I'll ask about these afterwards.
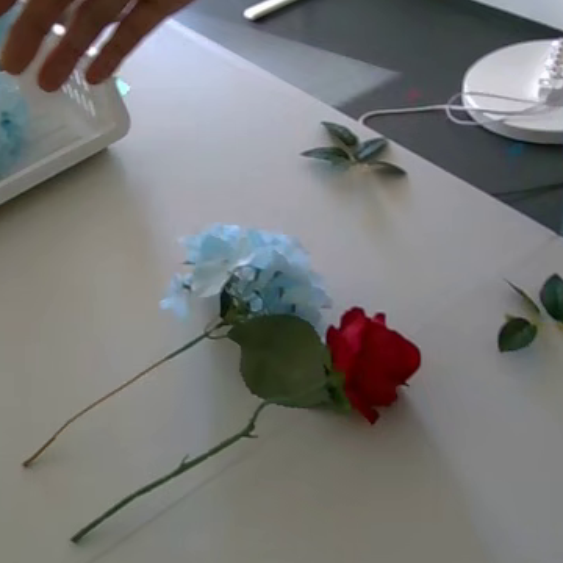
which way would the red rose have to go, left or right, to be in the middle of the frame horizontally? left
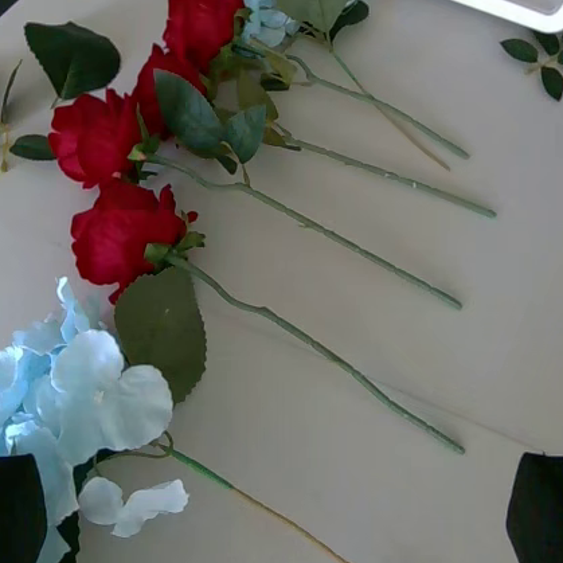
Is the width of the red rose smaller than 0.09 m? yes
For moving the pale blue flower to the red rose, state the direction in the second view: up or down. up
